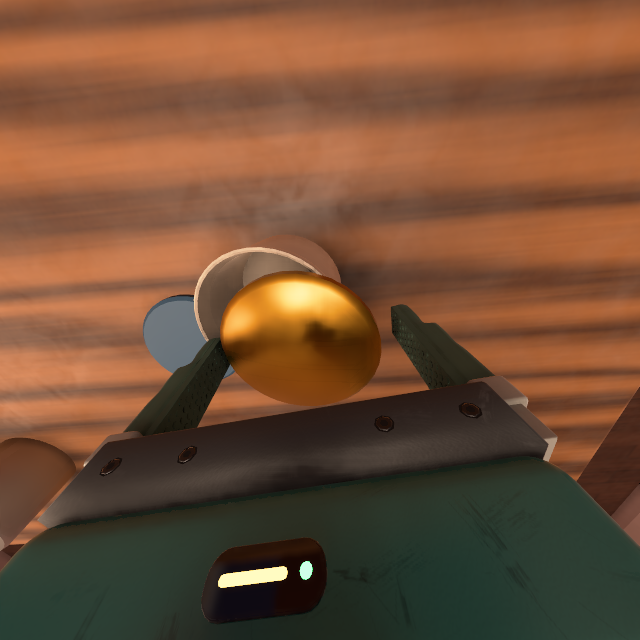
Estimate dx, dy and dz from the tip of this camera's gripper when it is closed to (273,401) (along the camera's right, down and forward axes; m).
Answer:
(-0.045, 0.083, 0.108)

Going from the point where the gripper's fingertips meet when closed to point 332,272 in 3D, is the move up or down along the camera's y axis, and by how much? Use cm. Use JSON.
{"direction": "up", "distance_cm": 4.1}

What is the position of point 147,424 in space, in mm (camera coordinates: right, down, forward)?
(-67, 40, 88)

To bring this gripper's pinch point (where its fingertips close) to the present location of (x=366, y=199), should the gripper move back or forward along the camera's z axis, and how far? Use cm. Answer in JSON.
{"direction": "forward", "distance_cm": 2.1}

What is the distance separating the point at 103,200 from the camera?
172mm

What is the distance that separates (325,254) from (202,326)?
97mm

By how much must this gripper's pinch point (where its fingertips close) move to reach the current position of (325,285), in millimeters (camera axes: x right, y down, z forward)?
(11, -27, -36)

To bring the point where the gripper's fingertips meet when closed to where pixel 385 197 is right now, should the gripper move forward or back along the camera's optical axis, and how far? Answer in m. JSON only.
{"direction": "forward", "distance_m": 0.020}

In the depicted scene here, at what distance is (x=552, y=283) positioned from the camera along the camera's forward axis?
0.665 feet

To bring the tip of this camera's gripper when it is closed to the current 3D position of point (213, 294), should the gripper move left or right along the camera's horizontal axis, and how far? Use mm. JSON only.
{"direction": "left", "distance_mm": 62}

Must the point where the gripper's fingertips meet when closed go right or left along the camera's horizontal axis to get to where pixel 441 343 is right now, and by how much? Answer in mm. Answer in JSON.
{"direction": "right", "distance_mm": 62}

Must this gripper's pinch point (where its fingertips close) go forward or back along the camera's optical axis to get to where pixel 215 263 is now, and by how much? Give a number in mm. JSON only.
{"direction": "back", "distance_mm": 29}

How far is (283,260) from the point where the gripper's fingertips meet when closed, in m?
0.068

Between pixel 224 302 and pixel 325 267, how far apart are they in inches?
3.17

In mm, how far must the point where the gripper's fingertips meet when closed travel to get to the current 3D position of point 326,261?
51

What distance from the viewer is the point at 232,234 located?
0.599 feet

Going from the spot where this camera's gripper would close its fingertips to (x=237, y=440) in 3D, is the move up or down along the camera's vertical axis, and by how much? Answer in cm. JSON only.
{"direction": "down", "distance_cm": 2.2}

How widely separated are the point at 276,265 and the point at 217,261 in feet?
0.220

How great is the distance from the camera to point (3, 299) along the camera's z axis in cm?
20.5

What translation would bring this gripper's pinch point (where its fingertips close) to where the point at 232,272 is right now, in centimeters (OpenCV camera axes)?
(-5.6, -4.5, 1.4)
